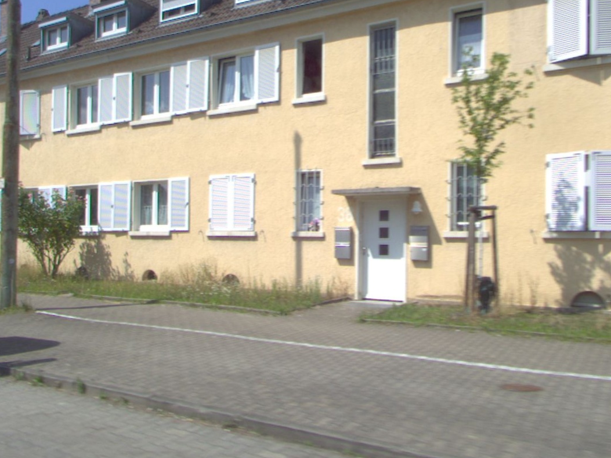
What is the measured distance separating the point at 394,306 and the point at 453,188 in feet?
8.74

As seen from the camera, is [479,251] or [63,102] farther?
[63,102]

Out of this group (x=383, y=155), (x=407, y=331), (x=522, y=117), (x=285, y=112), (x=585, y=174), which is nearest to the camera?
(x=407, y=331)

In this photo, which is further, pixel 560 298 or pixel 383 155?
pixel 383 155

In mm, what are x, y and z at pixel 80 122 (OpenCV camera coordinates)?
(-6913, -3148, 17412)

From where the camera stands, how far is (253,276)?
1348cm

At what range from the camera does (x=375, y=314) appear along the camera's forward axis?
30.9 feet

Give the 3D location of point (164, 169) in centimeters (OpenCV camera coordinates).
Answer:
(-373, -150, 1500)

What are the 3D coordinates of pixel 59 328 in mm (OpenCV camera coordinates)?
(-3669, 1425, 8454)

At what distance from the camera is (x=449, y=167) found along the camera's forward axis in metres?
11.2

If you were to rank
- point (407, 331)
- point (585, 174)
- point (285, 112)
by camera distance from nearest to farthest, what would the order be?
point (407, 331), point (585, 174), point (285, 112)

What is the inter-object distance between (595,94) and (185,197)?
9.43 metres

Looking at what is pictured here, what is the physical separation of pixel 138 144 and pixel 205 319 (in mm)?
7665

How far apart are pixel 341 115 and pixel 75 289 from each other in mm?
7162

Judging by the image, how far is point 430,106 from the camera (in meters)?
11.4

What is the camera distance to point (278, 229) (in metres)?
13.2

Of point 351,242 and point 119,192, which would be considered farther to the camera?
point 119,192

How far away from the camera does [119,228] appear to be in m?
15.7

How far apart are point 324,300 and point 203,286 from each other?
2.46 meters

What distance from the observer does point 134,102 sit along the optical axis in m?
15.6

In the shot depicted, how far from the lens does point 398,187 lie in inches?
444

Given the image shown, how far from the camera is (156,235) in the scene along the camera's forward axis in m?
15.0

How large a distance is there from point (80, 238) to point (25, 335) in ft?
30.2
